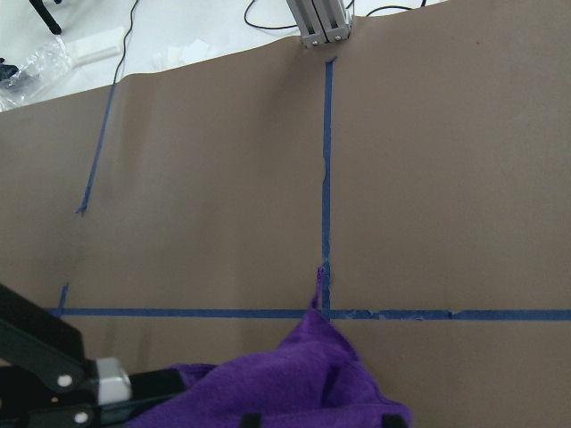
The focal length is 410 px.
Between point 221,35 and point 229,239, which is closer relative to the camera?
point 229,239

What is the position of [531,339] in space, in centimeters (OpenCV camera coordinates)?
(22.4, 11.6, 37.7)

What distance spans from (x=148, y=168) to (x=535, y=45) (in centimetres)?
53.8

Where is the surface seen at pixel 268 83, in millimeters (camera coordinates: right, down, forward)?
(-27, -189, 604)

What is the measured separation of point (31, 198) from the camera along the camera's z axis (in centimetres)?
71.4

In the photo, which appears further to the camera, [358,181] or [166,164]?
[166,164]

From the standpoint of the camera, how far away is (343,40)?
0.576m

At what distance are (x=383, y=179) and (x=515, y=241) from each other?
15.2 centimetres

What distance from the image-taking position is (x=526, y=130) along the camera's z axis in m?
0.443

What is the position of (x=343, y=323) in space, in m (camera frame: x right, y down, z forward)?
(0.061, 0.119, 0.445)

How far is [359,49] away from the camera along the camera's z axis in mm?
562

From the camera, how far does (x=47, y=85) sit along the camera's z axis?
0.979 m

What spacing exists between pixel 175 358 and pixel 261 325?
121 mm

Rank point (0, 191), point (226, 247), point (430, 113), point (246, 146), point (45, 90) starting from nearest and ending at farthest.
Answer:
point (430, 113), point (226, 247), point (246, 146), point (0, 191), point (45, 90)

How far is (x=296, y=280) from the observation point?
481 mm

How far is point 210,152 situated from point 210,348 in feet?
0.895

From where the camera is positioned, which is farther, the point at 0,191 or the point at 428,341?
the point at 0,191

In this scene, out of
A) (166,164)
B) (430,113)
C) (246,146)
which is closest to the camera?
(430,113)

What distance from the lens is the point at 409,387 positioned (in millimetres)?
400

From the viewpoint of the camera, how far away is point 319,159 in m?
0.526

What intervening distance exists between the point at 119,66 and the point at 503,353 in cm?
90.6

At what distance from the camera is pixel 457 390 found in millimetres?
385

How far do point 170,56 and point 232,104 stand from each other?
0.331m
